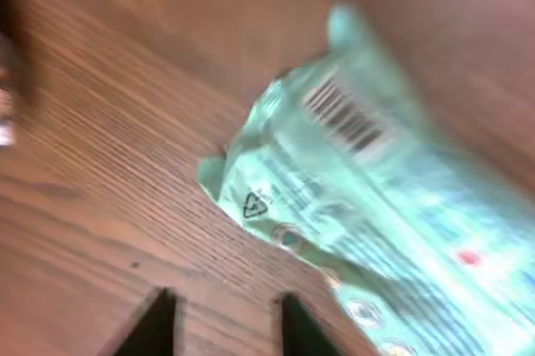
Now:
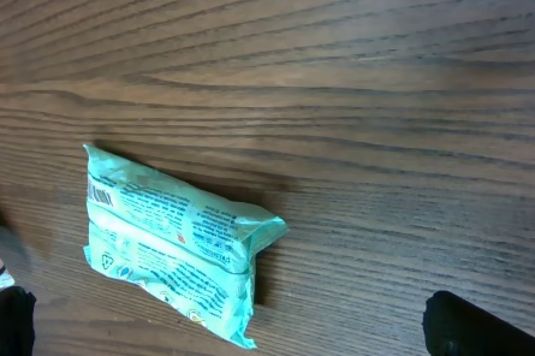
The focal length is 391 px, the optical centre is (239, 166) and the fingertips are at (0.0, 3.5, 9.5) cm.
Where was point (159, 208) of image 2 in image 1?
[463, 202]
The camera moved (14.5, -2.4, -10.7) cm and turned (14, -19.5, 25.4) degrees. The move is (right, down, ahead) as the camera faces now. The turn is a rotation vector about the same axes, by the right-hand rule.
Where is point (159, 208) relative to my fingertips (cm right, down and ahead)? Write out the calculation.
Match in image 1: (463, 202)
Lens distortion: small
With the camera's turn undone = (463, 202) rotated by (-14, 19.5, -25.4) degrees = (715, 153)
Parallax in x = 715 − 159 = 556 px
Pixels from centre = 715 − 239 = 476 px
Depth = (focal length × move right − pixels from centre × move ahead) / parallax = (391 × 14.5 − 476 × (-10.7)) / 556 = (5669.5 − (-5093.2)) / 556 = 10762.7 / 556 = 19.4 cm
Right of the camera = (x − centre x) × depth / focal length = (159 − 239) × 19.4 / 391 = -4.0 cm
Down from the camera = (y − centre y) × depth / focal length = (208 − 166) × 19.4 / 391 = 2.1 cm
From the fingertips = (right, down, depth) − fingertips = (-4.0, 2.1, 19.4) − (0.0, 3.5, 9.5) = (-4.0, -1.4, 9.9) cm
Would closing now pinch that exact spot? no
